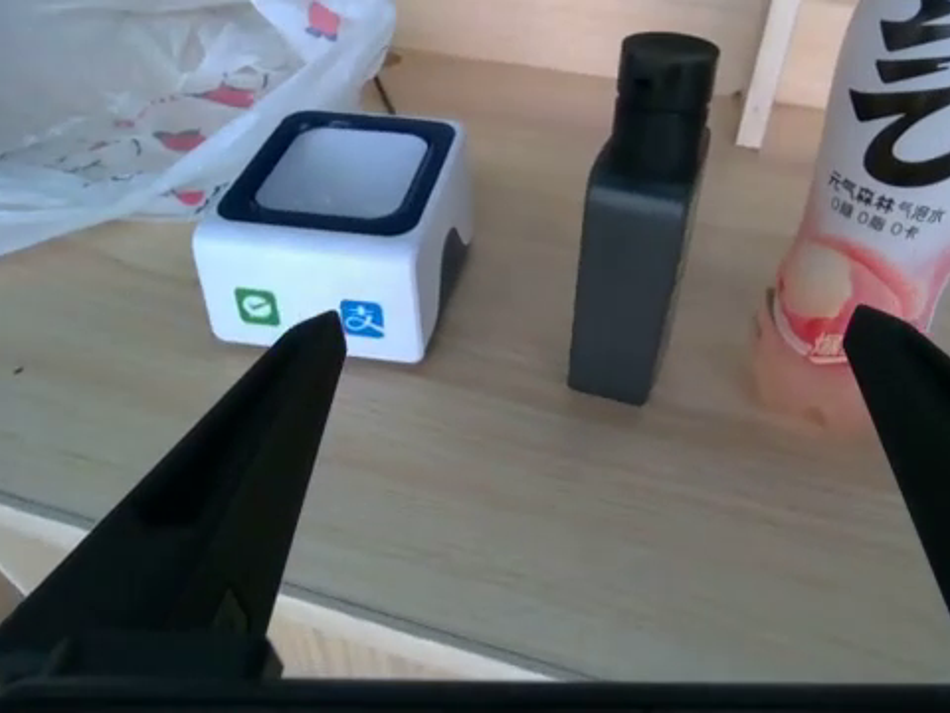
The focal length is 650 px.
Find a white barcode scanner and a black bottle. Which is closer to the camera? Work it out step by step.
White barcode scanner: at (337, 230), depth ≈ 26.1 cm
Black bottle: at (648, 167), depth ≈ 20.4 cm
Comparison: 20.4 < 26.1
Closer: black bottle
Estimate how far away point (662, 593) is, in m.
0.227
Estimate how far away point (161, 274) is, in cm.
34.1
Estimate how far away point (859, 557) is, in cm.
23.9
